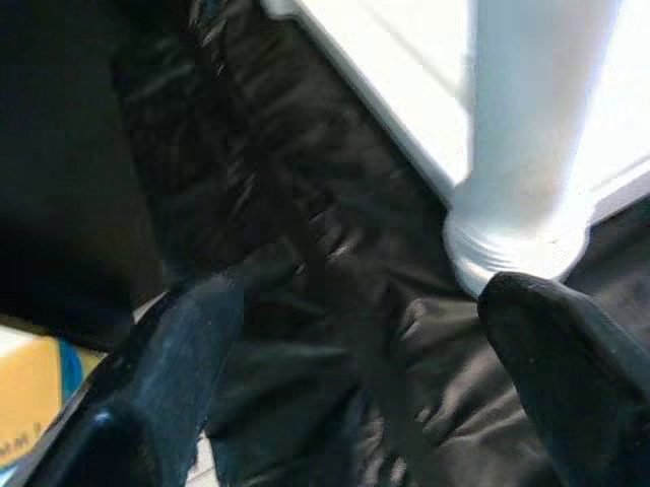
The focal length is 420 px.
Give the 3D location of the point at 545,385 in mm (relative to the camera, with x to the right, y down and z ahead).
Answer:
(42, 28, 80)

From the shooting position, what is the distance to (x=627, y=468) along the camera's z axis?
6.0 cm

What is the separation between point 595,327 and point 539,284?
16 millimetres

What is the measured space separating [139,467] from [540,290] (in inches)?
3.02

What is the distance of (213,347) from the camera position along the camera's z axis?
0.083 meters

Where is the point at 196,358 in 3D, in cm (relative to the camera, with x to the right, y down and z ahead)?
(-2.4, 2.1, 7.5)

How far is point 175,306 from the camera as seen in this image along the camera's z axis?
75 millimetres

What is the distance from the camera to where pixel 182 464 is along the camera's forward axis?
0.227 feet

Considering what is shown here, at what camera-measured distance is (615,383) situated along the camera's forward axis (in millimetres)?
62

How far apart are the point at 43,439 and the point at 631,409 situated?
0.268 feet

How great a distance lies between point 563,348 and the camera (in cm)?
7.3

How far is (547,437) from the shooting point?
7.7 centimetres

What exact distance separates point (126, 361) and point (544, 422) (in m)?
0.076

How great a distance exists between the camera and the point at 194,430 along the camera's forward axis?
0.075m

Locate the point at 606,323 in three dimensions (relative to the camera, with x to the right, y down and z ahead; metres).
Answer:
(0.048, 0.014, 0.071)

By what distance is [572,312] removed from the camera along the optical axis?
73 millimetres
